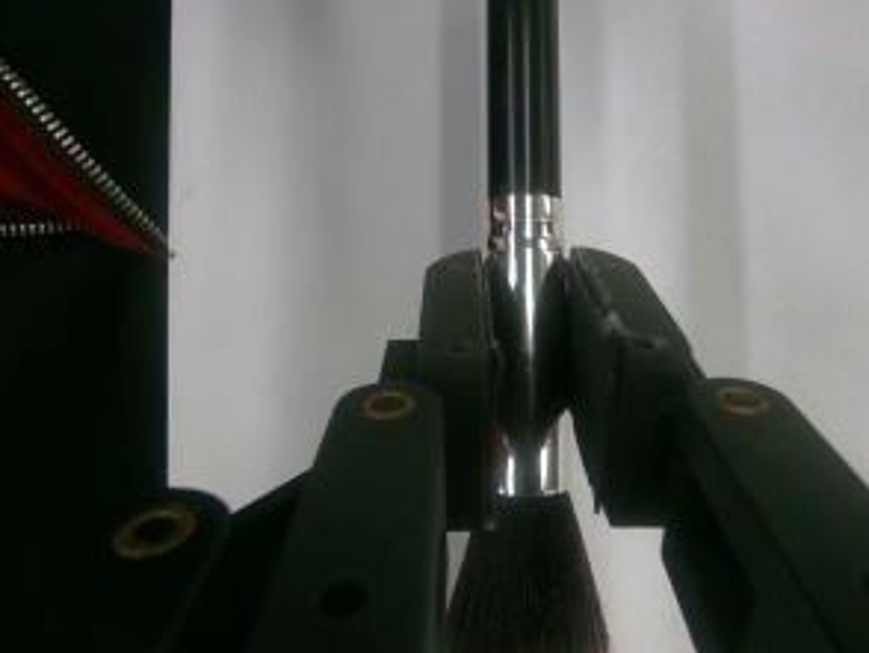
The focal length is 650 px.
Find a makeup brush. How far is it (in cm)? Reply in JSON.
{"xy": [527, 630], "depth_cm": 8.5}
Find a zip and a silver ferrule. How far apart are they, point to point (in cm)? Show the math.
Zip: pixel (122, 205), depth ≈ 19.0 cm
Silver ferrule: pixel (527, 226), depth ≈ 9.2 cm
Offset across the image ≈ 11.5 cm
Depth offset = 19.0 − 9.2 = 9.8 cm
Total distance = √(offset across the image² + depth offset²) = √(11.5² + 9.8²) = 15.1 cm
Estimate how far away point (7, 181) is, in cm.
17.4
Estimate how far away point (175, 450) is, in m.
0.191
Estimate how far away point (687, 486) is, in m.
0.070
